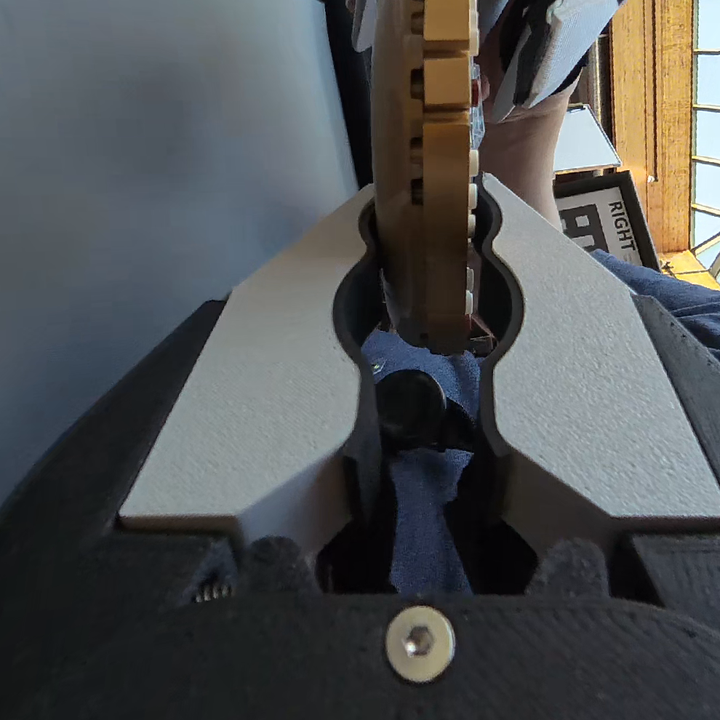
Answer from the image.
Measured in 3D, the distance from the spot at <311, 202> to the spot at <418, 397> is 5 inches.
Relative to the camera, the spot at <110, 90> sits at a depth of 6 inches.
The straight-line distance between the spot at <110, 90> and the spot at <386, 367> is 7 inches.
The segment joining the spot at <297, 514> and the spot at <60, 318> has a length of 3 inches.
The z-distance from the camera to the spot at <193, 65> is 7 inches.
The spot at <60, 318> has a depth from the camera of 5 inches.
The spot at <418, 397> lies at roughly 10 inches from the camera.
